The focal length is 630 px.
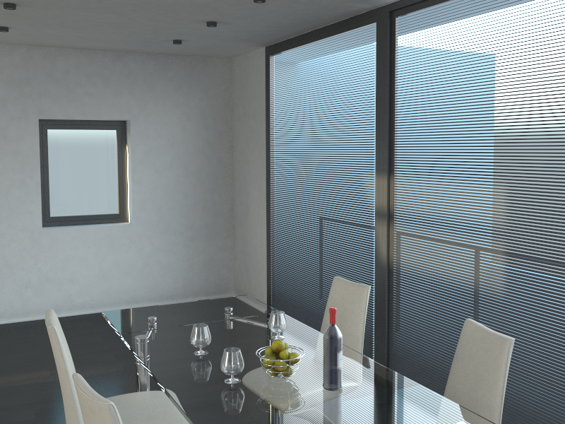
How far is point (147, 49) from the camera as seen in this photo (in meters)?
6.32

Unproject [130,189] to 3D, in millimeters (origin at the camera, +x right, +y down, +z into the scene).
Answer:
(-1624, -238, 6680)

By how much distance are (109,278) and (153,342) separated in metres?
3.66

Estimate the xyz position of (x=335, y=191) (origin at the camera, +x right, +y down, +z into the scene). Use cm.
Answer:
(43, -17, 515)

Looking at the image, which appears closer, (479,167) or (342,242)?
(479,167)

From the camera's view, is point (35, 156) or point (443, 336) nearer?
point (443, 336)

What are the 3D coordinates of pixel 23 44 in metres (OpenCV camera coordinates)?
(-2.49, -1.61, 5.99)

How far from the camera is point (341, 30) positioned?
4.91 meters

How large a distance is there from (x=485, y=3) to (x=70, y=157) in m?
4.53

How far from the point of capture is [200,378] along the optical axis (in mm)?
2641

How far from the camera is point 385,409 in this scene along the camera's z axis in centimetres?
232

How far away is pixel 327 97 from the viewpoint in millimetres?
5181

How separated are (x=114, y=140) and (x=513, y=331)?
4.66 m

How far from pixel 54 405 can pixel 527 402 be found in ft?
9.67

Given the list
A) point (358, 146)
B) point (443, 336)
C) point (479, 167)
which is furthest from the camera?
point (358, 146)

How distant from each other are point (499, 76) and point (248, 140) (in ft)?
11.7

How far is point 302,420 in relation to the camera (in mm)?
2235

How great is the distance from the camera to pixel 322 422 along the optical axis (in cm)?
222

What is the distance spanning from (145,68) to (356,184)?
9.65 feet

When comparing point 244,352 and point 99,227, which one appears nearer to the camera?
point 244,352

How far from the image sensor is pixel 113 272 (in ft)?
21.7

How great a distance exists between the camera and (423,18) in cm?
407

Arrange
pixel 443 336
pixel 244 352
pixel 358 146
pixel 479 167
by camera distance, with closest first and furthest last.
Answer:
pixel 244 352 < pixel 479 167 < pixel 443 336 < pixel 358 146
